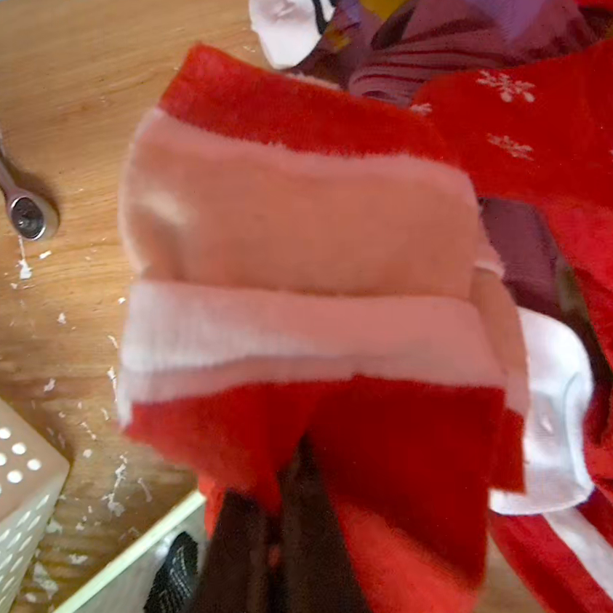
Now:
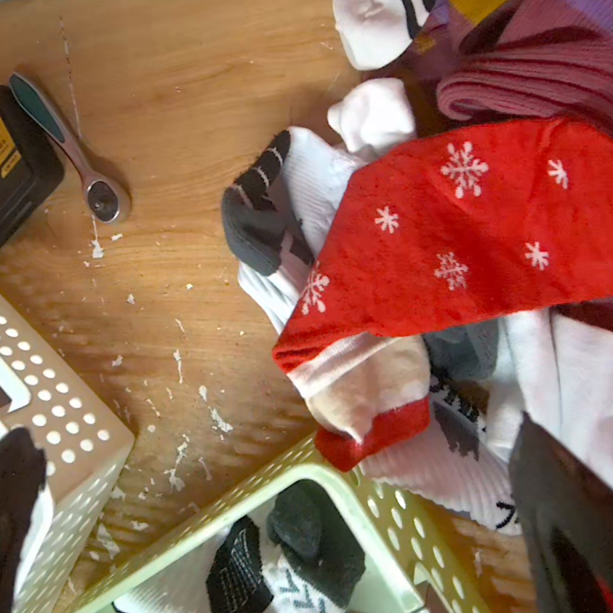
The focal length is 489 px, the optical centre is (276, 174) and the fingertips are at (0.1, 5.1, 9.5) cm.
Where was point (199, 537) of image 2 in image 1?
[128, 562]
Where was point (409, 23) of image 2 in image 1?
[317, 19]
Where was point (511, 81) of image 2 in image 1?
[414, 71]
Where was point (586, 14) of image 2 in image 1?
[477, 5]
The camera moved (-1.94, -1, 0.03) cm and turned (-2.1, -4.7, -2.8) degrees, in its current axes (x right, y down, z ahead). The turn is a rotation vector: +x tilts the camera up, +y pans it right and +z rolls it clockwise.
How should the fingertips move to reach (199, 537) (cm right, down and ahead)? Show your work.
Match in image 1: (128, 562)
Lens distortion: small
With the camera's turn undone = (128, 562) rotated by (2.1, 4.7, 2.8) degrees = (157, 519)
Parallax in x = 157 - 199 = -42 px
Pixels from centre = 157 - 276 = -119 px
Depth = (focal length * move right - pixels from centre * move ahead) / parallax = (489 * (-1.94) - (-119) * 0.03) / (-42) = (-948.66 - (-3.57)) / (-42) = -945.09 / (-42) = 22.5 cm
Right of the camera ≈ -3.5 cm
Down from the camera ≈ 15.6 cm
From the fingertips = (right, down, depth) - fingertips = (-3.5, 15.6, 22.5) - (0.1, 5.1, 9.5) = (-3.6, 10.5, 13.0) cm
Is that point where the fingertips would close? no
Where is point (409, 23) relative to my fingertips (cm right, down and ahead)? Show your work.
Match in image 1: (317, 19)
Lens distortion: small
With the camera's turn undone = (317, 19) rotated by (2.1, 4.7, 2.8) degrees = (367, 0)
Parallax in x = 367 - 409 = -42 px
Pixels from centre = 367 - 276 = 91 px
Depth = (focal length * move right - pixels from centre * move ahead) / parallax = (489 * (-1.94) - 91 * 0.03) / (-42) = (-948.66 - 2.73) / (-42) = -951.39 / (-42) = 22.7 cm
Right of the camera ≈ 6.2 cm
Down from the camera ≈ -6.5 cm
From the fingertips = (right, down, depth) - fingertips = (6.2, -6.5, 22.7) - (0.1, 5.1, 9.5) = (6.1, -11.6, 13.2) cm
Is that point where the fingertips would close? no
